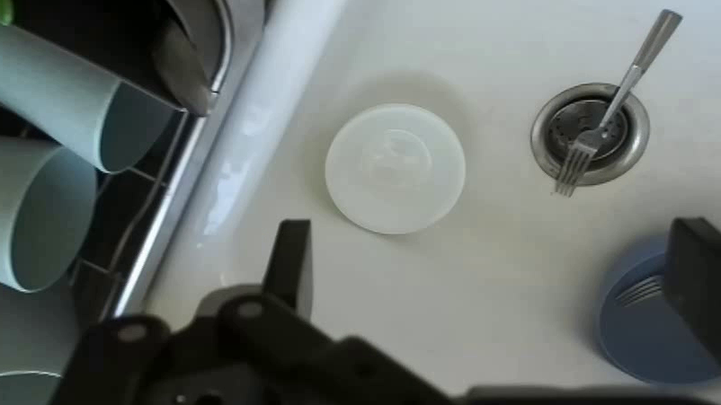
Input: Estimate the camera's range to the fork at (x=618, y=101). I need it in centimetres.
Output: 63
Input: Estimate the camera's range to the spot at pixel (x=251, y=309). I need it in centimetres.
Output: 12
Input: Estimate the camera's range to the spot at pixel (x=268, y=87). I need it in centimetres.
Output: 44
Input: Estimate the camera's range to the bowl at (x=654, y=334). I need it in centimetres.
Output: 71
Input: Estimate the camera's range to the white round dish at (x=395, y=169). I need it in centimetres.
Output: 65
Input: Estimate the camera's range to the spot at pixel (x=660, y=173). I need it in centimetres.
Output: 67
